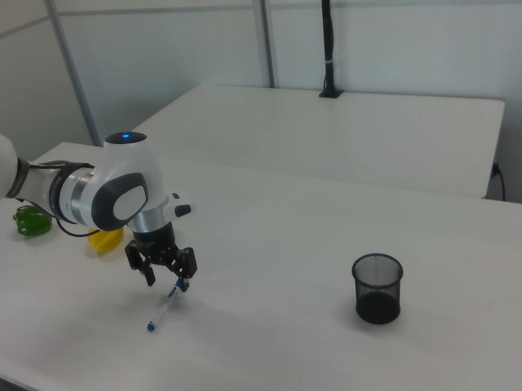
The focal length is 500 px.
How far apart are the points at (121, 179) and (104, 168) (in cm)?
3.2
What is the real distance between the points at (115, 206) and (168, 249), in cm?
20.3
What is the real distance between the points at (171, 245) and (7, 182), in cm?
38.8
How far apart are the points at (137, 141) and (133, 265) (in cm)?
30.7
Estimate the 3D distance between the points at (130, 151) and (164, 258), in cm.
24.9
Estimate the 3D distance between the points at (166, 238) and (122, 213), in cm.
15.6
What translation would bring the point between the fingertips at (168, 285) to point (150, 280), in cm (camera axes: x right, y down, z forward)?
-3.8, -1.0, 0.2
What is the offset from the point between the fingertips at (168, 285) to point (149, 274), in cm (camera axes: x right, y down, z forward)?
-3.9, -2.3, -0.3
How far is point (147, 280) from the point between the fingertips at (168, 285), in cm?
4.5
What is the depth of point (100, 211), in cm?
77.7
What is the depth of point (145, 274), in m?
1.026
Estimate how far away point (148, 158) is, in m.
0.846
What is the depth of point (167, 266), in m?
0.979
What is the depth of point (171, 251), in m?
0.962
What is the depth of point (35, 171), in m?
0.790
